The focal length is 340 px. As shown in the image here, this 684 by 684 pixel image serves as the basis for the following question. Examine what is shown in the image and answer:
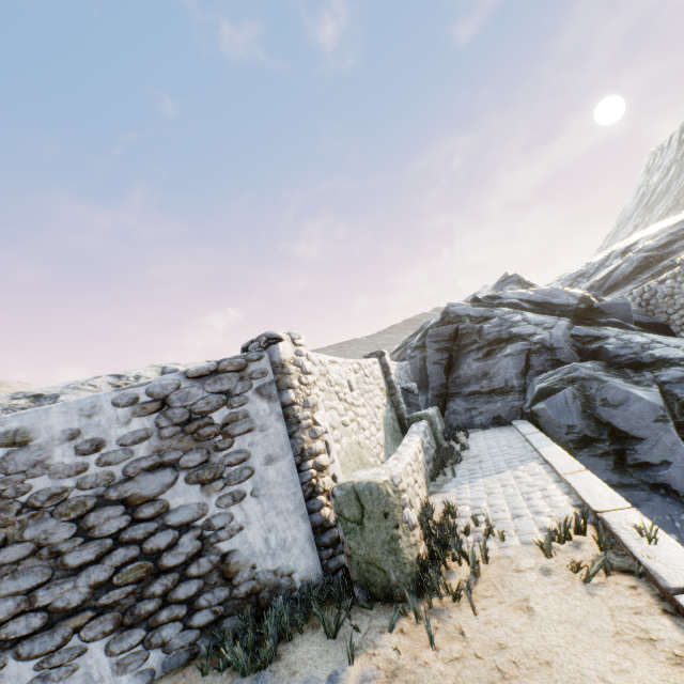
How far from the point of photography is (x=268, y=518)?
3965mm

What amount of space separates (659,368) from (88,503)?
12217mm

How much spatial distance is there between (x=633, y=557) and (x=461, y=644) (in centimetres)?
174

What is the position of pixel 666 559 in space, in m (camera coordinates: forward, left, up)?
(2.79, -2.65, -1.78)

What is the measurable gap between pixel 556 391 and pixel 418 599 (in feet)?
25.8

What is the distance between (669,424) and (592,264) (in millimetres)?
16593

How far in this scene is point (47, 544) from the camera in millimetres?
3416

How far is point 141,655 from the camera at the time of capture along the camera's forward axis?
11.1 ft

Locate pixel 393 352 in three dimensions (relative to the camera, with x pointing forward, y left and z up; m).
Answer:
(24.91, -3.77, -0.74)

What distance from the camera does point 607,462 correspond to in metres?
8.07

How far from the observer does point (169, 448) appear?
3887mm

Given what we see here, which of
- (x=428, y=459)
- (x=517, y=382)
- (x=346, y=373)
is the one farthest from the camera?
(x=517, y=382)

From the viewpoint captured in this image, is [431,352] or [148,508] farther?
[431,352]

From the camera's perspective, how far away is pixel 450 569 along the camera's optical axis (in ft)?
12.4

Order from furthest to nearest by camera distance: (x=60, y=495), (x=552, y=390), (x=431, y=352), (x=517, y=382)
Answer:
1. (x=431, y=352)
2. (x=517, y=382)
3. (x=552, y=390)
4. (x=60, y=495)

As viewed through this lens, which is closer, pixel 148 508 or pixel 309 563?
pixel 148 508

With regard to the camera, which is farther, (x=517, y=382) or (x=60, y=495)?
(x=517, y=382)

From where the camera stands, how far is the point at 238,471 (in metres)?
4.00

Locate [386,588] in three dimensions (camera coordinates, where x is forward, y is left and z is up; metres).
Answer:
(3.51, -0.46, -2.53)

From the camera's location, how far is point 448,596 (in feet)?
10.9

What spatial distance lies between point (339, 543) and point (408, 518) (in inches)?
36.8

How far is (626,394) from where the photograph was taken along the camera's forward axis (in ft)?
27.2

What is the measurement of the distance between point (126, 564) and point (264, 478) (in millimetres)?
1567
